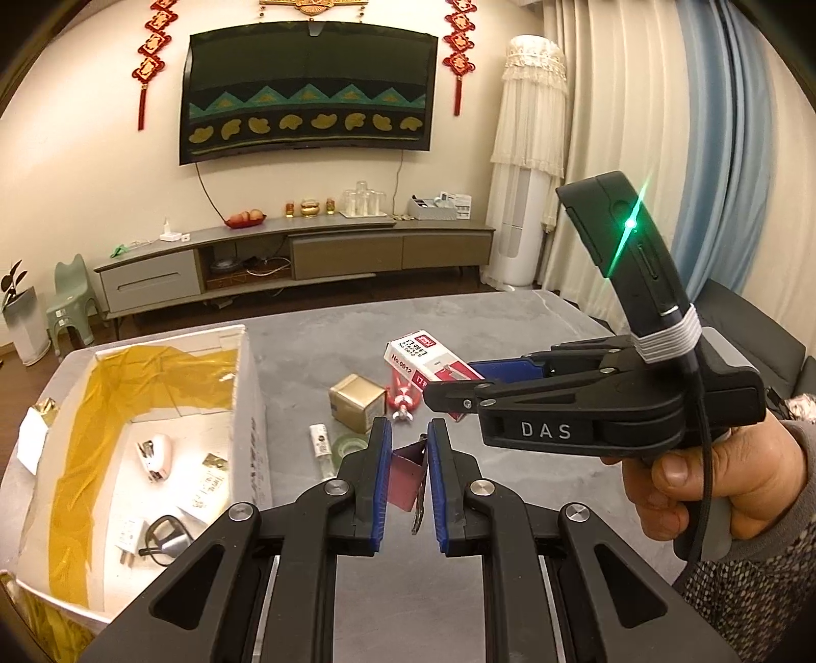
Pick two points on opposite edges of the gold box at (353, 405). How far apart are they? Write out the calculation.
Actual size: about 6.1 cm
Endpoints: (342, 422), (371, 381)
Size in pixels = sqrt((371 - 342)^2 + (422 - 381)^2) = 50 px
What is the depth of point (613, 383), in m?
0.103
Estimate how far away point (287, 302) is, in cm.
162.8
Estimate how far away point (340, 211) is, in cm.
170.0
